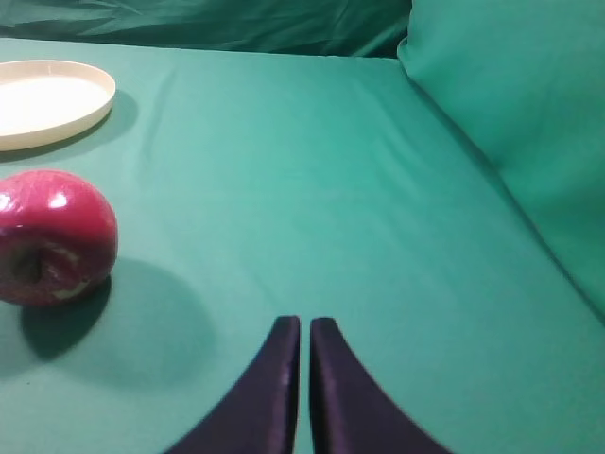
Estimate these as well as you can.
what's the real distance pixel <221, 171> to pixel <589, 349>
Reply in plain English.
30.3 cm

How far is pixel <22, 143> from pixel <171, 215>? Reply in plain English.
~16.6 cm

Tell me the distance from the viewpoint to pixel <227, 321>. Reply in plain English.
The camera is 28.4 cm from pixel <227, 321>.

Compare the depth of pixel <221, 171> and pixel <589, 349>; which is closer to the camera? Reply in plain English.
Looks like pixel <589, 349>.

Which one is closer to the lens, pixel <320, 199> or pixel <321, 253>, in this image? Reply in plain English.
That would be pixel <321, 253>.

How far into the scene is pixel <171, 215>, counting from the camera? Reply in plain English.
Approximately 36.2 cm.

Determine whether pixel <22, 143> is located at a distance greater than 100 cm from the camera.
no

